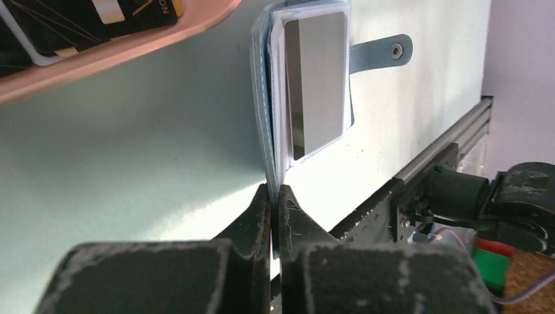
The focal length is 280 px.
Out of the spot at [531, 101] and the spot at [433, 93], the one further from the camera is the spot at [531, 101].
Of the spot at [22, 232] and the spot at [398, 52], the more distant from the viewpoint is the spot at [398, 52].
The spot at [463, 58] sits 40.7 cm from the camera.
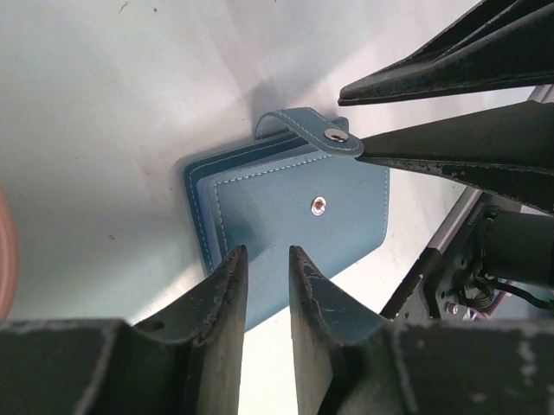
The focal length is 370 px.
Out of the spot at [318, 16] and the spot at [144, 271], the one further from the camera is the spot at [318, 16].
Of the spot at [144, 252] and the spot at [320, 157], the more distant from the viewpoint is the spot at [320, 157].
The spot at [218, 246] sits 14.4 cm from the camera.
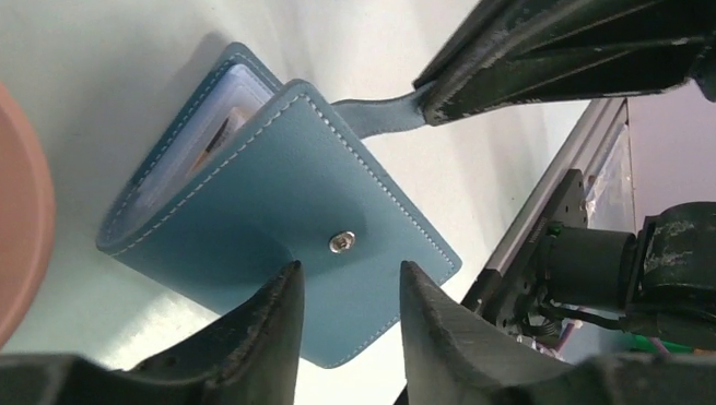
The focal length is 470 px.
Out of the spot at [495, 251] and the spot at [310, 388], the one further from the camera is the spot at [495, 251].
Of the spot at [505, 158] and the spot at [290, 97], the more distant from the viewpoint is the spot at [505, 158].
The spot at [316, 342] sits 16.4 cm from the camera.
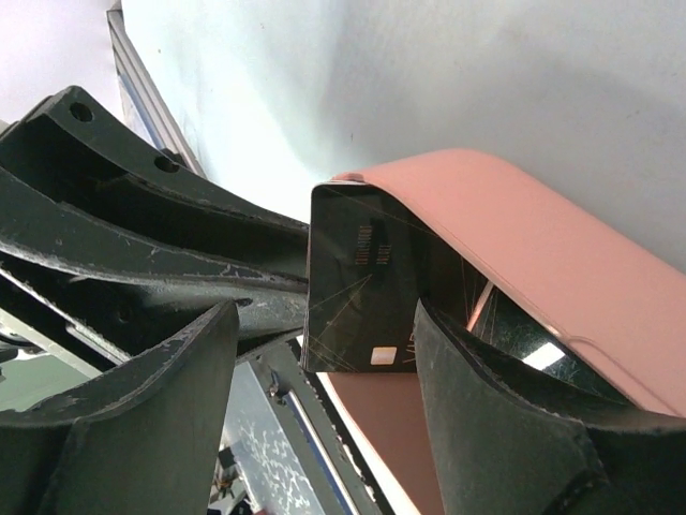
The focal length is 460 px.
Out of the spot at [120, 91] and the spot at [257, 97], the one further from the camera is the spot at [120, 91].
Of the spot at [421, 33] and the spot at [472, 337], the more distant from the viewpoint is the spot at [421, 33].
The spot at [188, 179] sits 17.0 cm from the camera.
